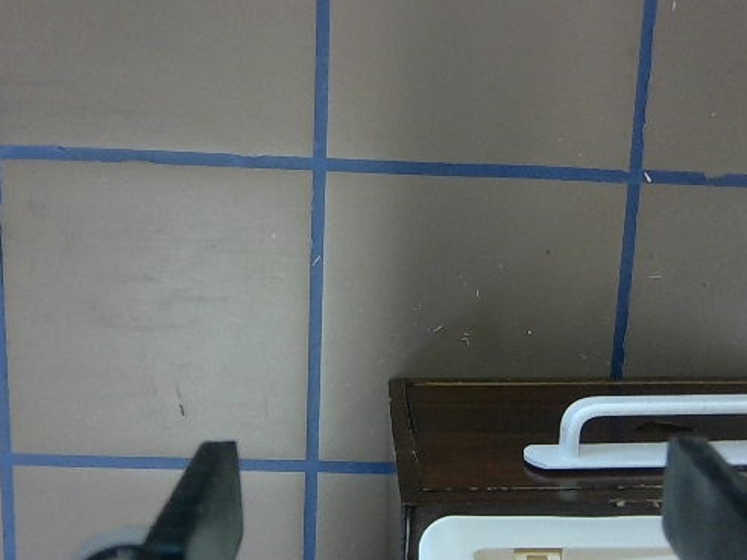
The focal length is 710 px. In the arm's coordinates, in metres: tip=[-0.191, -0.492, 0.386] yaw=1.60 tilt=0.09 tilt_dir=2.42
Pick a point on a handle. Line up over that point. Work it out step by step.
Handle: pixel (659, 405)
Spot straight below the gripper: (396, 256)
Error right in the picture ≈ 0.139 m
Error up in the picture ≈ -0.067 m
Picture right, in the arm's axes = (cos(yaw), sin(yaw)) = (cos(1.60), sin(1.60)) = (-0.029, 1.000)
Picture up, in the arm's axes = (-sin(yaw), cos(yaw)) = (-1.000, -0.029)
Move = error right × picture right + error up × picture up = 0.139 × (-0.029, 1.000) + (-0.067) × (-1.000, -0.029) = (0.063, 0.141) m
Goal = tip + move = (-0.191, -0.492) + (0.063, 0.141) = (-0.128, -0.351) m
Distance to move = √(0.063² + 0.141²) = 0.154 m
Already lined up (within 0.02 m)? 0.154 ≥ 0.02, so no
